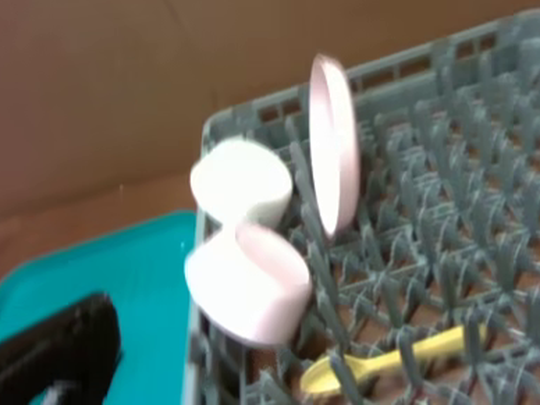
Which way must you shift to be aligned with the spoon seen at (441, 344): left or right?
From what I can see, right.
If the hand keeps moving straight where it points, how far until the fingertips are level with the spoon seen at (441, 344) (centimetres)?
Around 19.8cm forward.
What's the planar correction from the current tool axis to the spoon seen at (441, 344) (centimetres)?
You'd move 8.9cm right and 22.4cm down.
